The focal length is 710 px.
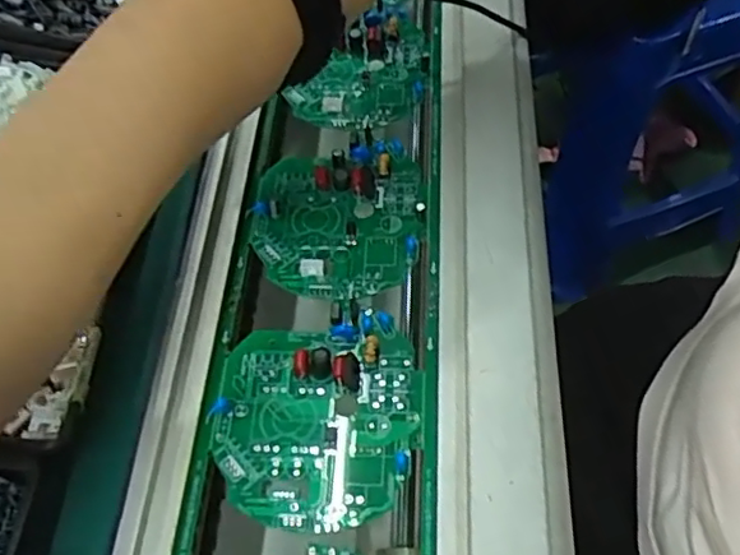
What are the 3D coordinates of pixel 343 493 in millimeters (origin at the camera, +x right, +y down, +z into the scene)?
(-10, 83, 276)

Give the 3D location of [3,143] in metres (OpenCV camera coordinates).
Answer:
(-0.104, -0.038, 0.206)

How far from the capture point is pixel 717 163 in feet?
4.382

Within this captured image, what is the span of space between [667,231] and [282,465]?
3.197 ft

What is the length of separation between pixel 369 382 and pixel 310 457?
0.040 m

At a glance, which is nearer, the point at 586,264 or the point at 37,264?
the point at 37,264

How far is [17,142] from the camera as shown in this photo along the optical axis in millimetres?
209

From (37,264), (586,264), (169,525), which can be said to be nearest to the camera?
(37,264)

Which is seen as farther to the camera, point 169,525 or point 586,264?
point 586,264

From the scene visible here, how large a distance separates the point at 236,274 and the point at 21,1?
0.172 metres

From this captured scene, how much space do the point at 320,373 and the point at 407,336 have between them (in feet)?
0.136

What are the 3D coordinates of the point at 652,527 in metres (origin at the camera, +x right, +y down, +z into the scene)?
(0.146, 0.129, 0.364)

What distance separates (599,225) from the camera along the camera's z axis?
39.62 inches

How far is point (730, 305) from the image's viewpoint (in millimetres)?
443

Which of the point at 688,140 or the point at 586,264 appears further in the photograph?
the point at 688,140

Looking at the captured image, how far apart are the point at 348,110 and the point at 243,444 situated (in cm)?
19.1

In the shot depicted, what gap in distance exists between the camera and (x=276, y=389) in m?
0.301

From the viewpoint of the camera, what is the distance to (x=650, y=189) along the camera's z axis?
4.258ft

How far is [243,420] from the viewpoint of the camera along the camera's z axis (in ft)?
0.963

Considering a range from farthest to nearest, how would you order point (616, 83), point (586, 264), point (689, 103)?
point (689, 103), point (586, 264), point (616, 83)

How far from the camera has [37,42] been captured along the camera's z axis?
0.343m

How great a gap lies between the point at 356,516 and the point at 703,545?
16.8 centimetres

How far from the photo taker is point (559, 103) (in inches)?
31.98
